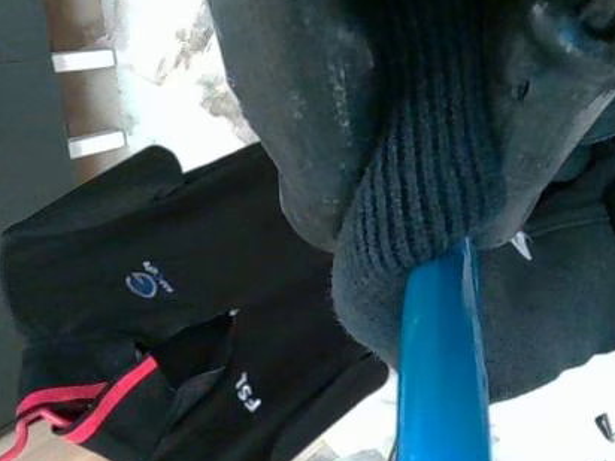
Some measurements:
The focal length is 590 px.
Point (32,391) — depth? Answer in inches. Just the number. 24.3
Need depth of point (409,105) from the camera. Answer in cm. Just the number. 6.4
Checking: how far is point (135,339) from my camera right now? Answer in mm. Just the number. 675
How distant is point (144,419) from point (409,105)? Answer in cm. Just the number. 64.4
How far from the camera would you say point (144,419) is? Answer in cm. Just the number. 64.1
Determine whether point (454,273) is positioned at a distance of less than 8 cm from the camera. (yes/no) Yes.
